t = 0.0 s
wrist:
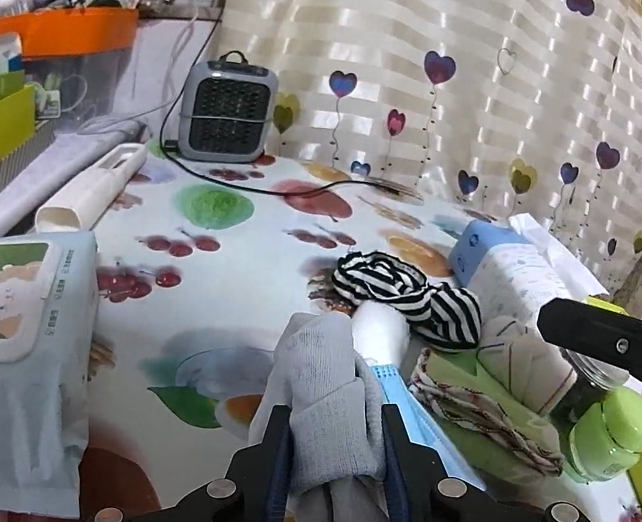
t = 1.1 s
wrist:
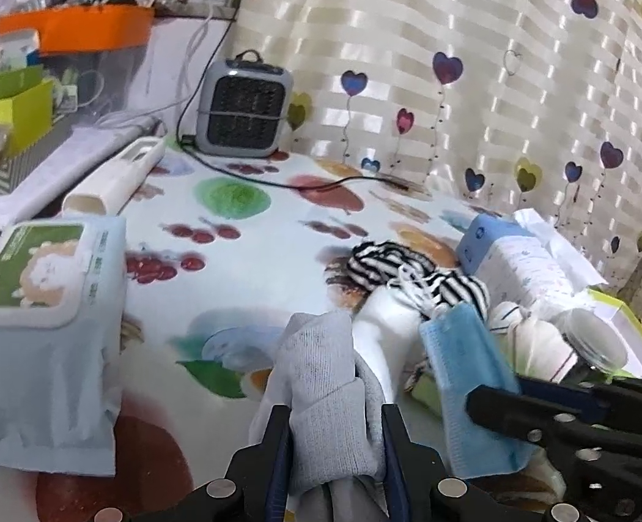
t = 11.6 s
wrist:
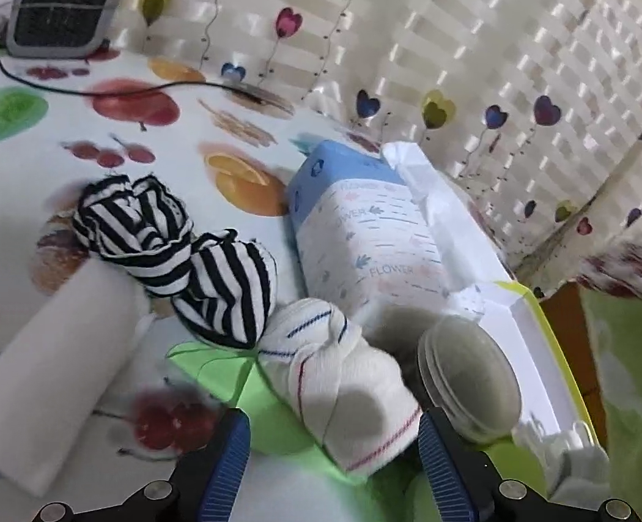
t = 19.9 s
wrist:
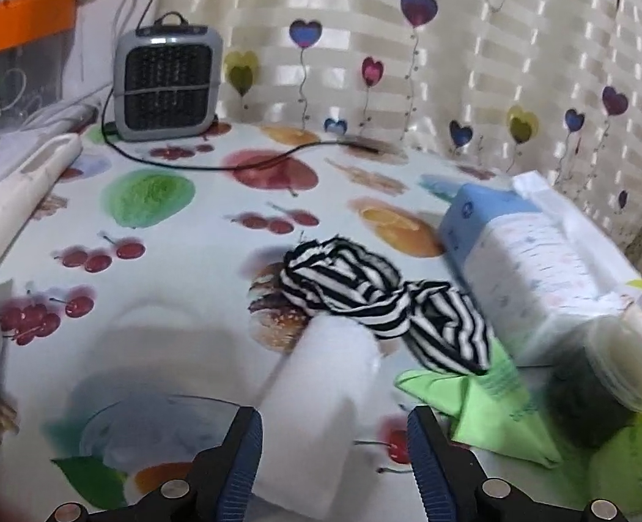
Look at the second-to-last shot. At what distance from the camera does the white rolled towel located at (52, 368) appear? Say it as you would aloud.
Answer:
Eleven centimetres
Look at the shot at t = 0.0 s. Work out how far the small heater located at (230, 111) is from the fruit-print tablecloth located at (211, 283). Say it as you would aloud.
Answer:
Twenty-seven centimetres
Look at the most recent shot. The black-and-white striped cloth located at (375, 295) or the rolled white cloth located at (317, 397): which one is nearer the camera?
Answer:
The rolled white cloth
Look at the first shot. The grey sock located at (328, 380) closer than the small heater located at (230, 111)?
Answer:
Yes
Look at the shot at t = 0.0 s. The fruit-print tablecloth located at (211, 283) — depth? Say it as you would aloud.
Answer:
Twenty-seven centimetres
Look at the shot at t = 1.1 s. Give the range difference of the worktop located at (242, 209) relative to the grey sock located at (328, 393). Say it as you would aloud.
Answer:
Twenty-seven centimetres
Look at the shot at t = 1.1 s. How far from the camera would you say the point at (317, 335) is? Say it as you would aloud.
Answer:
Twelve centimetres
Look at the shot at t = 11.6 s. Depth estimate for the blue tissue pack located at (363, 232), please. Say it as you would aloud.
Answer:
Twenty centimetres
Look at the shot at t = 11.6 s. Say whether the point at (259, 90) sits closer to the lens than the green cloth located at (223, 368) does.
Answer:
No
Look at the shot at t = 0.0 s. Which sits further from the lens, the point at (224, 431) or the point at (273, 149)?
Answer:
The point at (273, 149)
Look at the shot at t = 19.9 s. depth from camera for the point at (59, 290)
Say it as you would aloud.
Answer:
Twenty centimetres
